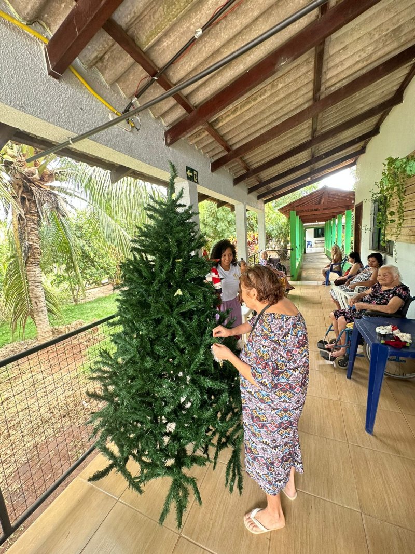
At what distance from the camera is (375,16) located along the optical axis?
203 centimetres

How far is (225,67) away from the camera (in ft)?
6.48

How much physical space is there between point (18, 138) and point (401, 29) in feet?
12.1

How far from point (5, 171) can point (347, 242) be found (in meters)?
9.61

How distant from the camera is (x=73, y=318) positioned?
880 centimetres

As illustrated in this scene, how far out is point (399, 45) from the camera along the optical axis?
251cm

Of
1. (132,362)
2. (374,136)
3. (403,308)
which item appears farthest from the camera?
(374,136)

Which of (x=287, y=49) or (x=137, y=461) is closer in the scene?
(x=137, y=461)

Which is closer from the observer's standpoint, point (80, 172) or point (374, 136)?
point (80, 172)

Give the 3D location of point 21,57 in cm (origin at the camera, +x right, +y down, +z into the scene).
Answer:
(-103, -121, 127)

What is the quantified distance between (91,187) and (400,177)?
4671mm

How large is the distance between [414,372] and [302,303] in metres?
3.05

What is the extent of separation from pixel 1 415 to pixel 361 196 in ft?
31.6

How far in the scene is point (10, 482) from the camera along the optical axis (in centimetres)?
279

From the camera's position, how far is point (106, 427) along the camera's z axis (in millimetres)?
1245

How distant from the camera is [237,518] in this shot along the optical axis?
53.9 inches

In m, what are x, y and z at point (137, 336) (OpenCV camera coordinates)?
(-0.35, 0.30, 1.13)

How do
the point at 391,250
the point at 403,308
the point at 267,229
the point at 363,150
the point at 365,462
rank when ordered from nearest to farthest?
the point at 365,462 → the point at 403,308 → the point at 391,250 → the point at 363,150 → the point at 267,229

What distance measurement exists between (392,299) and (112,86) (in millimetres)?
3298

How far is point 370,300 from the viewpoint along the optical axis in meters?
2.80

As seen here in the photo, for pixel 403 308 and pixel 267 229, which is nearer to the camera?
pixel 403 308

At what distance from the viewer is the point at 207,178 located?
11.7 ft

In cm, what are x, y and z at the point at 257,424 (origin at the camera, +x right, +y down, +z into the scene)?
(26, 78, 122)
